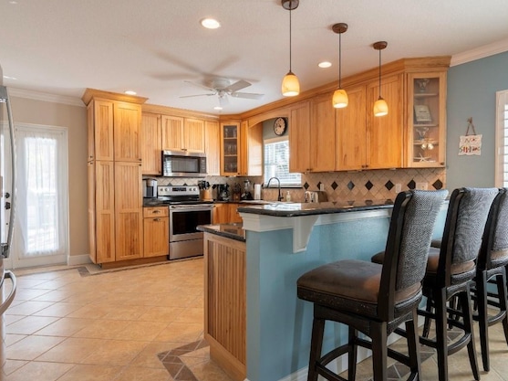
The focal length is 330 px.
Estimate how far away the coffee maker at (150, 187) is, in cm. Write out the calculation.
Edge pixels: (149, 177), (149, 198)
True span ~ 34.0 cm
Apparent span = 198 - 177 = 21 px
Distance from the camera = focal length * true span / apparent span = 330 * 34.0 / 21 = 534.3 cm
